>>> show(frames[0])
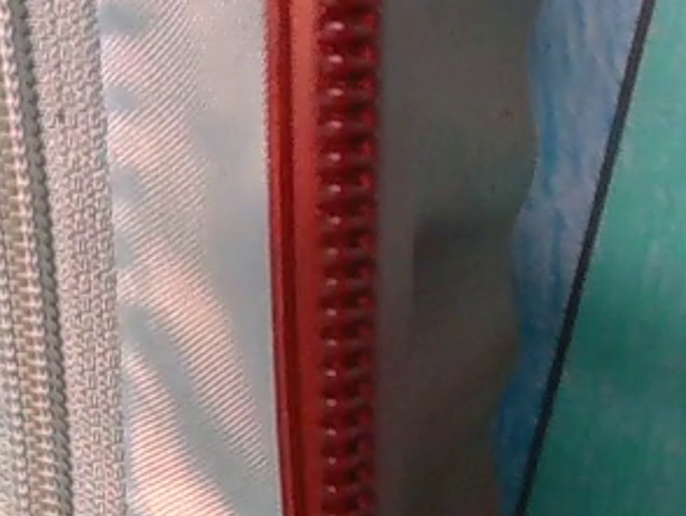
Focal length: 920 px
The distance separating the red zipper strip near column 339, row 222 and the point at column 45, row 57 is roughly 14.7 centimetres.
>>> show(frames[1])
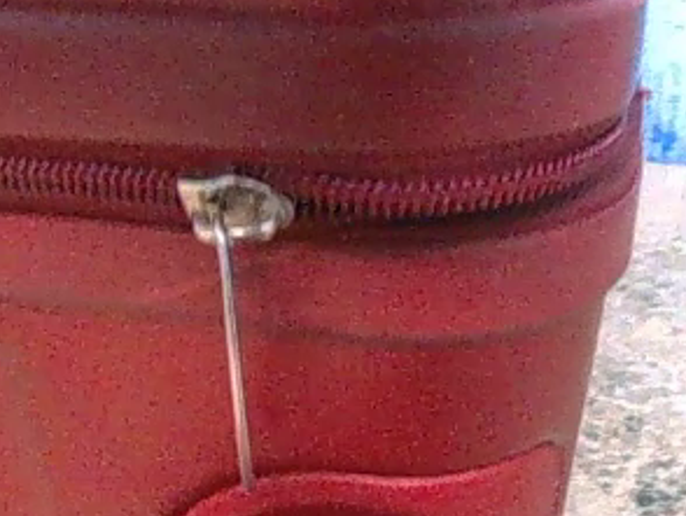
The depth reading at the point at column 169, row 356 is 15.4 centimetres.
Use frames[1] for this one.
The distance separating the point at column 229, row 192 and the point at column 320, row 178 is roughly 1.3 centimetres.
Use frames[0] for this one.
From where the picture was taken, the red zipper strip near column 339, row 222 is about 7.1 centimetres away.
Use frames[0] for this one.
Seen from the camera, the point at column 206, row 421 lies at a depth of 21.0 centimetres.
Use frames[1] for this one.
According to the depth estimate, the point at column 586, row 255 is 14.1 centimetres from the camera.
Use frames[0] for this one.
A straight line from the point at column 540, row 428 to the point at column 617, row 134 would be 6.6 centimetres long.
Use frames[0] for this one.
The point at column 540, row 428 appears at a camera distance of 20.0 centimetres.
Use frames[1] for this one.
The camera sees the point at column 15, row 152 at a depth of 14.1 centimetres.
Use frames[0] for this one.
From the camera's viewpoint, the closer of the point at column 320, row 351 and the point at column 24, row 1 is the point at column 320, row 351.
